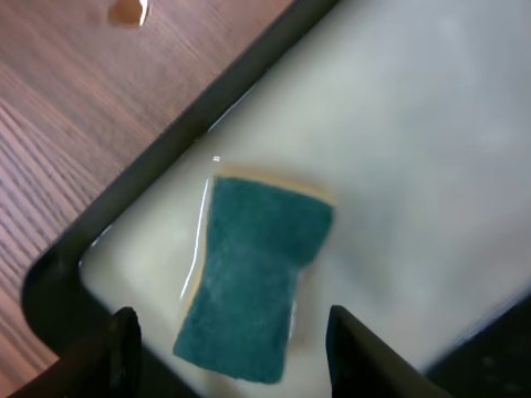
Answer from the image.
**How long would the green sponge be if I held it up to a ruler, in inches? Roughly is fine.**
4 in.

